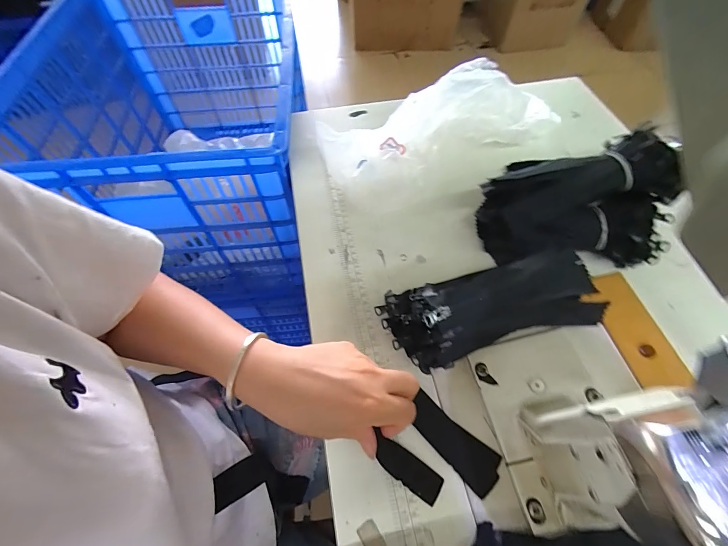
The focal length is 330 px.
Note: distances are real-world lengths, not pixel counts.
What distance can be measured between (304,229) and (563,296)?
0.31 meters

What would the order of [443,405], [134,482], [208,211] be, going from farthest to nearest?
[208,211]
[443,405]
[134,482]

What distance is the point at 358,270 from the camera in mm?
405

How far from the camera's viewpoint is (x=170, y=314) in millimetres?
298

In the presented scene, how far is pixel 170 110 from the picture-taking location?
101.2 cm

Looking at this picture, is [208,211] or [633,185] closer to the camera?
[633,185]

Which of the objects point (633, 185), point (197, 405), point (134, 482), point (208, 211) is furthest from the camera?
point (208, 211)

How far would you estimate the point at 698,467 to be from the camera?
0.13m

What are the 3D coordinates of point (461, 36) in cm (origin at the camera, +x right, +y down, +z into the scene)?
(61.7, -149.0, 207.8)

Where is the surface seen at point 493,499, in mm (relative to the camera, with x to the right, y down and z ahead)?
(110, 192, 278)

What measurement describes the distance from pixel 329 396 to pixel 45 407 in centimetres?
16.0

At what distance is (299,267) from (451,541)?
54.4 centimetres

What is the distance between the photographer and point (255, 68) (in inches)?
36.90

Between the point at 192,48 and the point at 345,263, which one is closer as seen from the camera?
the point at 345,263

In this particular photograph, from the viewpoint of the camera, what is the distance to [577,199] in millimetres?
361

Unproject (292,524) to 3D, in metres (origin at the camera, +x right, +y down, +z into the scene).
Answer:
(-0.107, 0.380, 0.498)

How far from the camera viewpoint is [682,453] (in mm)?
136

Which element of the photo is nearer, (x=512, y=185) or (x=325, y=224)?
(x=512, y=185)

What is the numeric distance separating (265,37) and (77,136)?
1.683 ft

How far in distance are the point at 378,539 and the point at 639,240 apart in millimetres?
394

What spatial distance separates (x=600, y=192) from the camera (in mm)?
357

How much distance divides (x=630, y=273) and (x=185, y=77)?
3.739 feet

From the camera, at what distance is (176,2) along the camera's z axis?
77.5 centimetres
